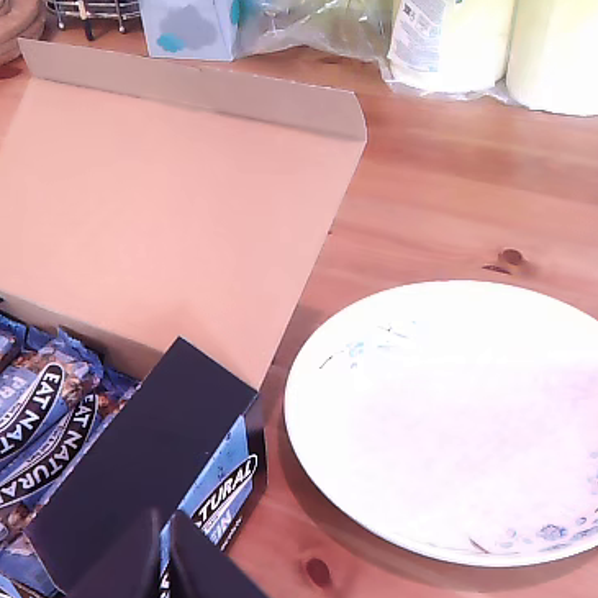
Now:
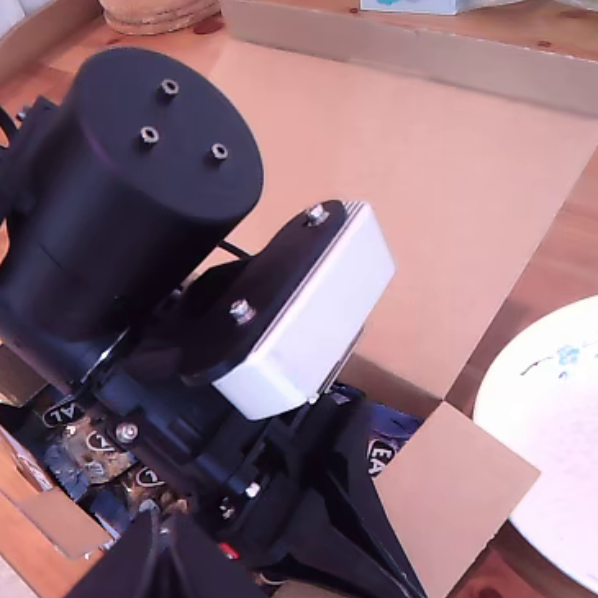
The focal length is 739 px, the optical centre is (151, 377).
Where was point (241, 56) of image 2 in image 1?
[45, 95]
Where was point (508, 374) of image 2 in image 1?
[308, 369]
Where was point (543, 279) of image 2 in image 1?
[328, 286]
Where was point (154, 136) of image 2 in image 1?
moved
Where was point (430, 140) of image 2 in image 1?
[221, 164]
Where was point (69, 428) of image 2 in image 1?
out of view
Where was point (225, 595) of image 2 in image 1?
on the gripper
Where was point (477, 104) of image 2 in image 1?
[257, 132]
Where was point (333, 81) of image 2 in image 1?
[132, 115]
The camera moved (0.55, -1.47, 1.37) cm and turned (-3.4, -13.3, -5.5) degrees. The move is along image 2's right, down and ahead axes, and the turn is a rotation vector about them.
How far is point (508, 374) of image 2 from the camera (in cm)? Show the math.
In image 1: (308, 369)
Lens distortion: small
Corrected for the turn = (308, 369) rotated by (3.4, 13.3, 5.5) degrees = (503, 348)
Shift in y = 348 − 374 = -26 px
Pixels from centre = 348 − 377 = -29 px
Depth = (focal length × move down − pixels from centre × move ahead) ÷ shift = (739 × (-1.47) − (-29) × 1.37) ÷ (-26) = (-1086.33 − (-39.73)) ÷ (-26) = -1046.6 ÷ (-26) = 40.3 cm
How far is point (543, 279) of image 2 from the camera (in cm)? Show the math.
In image 1: (328, 286)
Lens distortion: small
Corrected for the turn = (328, 286) rotated by (3.4, 13.3, 5.5) degrees = (538, 259)
Shift in y = 259 − 279 = -20 px
Pixels from centre = 259 − 377 = -118 px
Depth = (focal length × move down − pixels from centre × move ahead) ÷ shift = (739 × (-1.47) − (-118) × 1.37) ÷ (-20) = (-1086.33 − (-161.66)) ÷ (-20) = -924.67 ÷ (-20) = 46.2 cm
